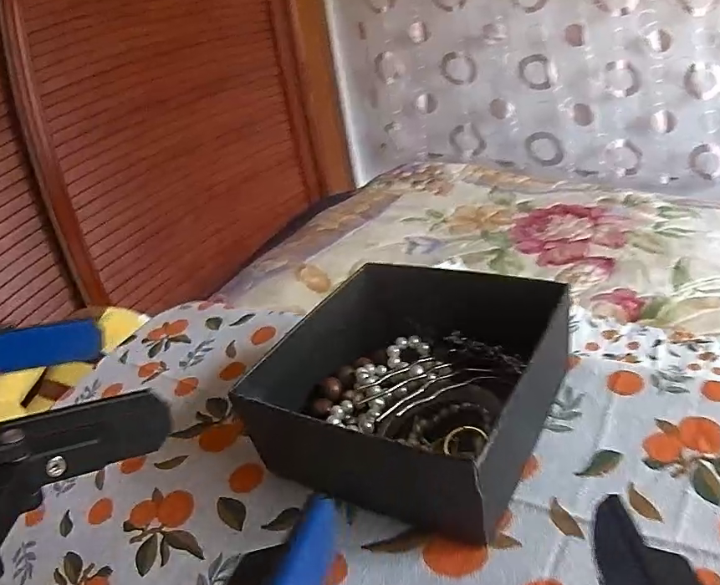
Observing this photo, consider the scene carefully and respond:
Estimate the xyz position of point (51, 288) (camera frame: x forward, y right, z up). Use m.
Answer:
(0.843, -0.583, 0.032)

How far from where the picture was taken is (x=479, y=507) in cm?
17.3

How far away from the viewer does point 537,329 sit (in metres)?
0.259

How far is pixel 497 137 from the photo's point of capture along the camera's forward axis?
2031 millimetres

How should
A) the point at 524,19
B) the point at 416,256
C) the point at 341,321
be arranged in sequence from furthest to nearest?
1. the point at 524,19
2. the point at 416,256
3. the point at 341,321

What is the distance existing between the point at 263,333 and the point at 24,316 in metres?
0.682

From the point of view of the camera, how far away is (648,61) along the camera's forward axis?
5.066 feet

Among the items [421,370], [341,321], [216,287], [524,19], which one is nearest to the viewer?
[421,370]

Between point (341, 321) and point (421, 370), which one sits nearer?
point (421, 370)

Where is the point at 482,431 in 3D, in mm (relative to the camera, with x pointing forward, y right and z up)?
(224, 55, -63)

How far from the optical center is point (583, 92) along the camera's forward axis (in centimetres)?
174.1

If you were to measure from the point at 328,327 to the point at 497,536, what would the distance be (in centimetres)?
14.7

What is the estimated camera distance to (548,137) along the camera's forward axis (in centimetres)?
191.1

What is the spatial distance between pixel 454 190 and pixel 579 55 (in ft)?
3.037

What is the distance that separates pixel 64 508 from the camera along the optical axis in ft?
0.895

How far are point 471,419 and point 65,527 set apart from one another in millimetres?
255

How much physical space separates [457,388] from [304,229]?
0.974 metres

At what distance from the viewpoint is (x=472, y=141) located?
210.1cm

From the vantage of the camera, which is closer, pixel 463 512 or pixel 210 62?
pixel 463 512

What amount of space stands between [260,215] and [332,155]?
105.7cm

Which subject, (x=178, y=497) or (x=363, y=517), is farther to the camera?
(x=178, y=497)

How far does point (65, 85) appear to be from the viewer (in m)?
0.781

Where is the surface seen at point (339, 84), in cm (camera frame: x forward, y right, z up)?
(228.6, -12.8, 97.4)
